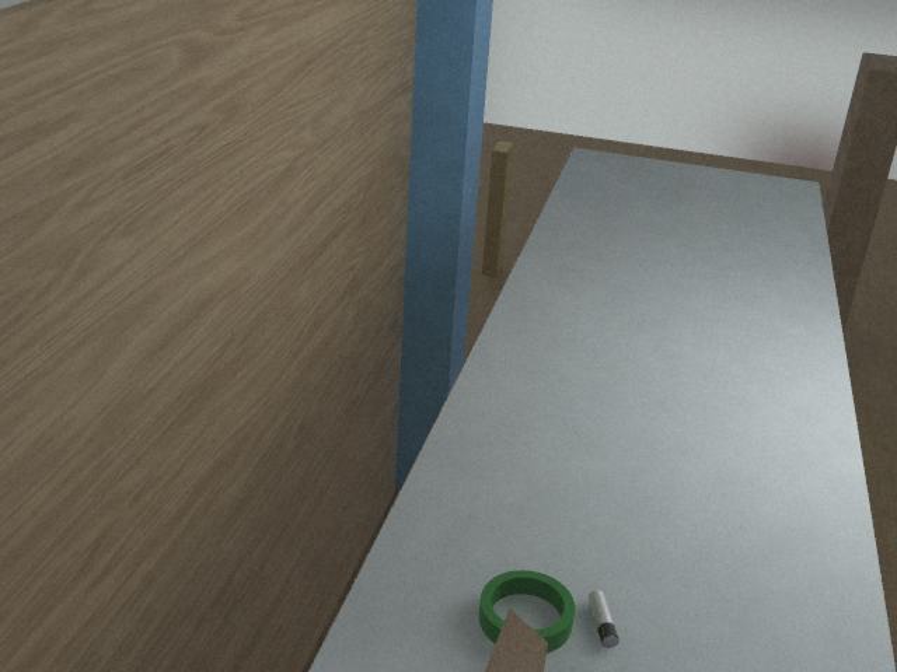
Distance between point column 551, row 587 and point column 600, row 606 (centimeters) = 5.5
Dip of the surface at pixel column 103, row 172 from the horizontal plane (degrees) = 90
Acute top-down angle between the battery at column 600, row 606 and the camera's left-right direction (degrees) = 84
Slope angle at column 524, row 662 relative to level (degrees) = 71
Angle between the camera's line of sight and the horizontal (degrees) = 29
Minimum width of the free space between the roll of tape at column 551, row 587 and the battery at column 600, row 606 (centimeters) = 2.1
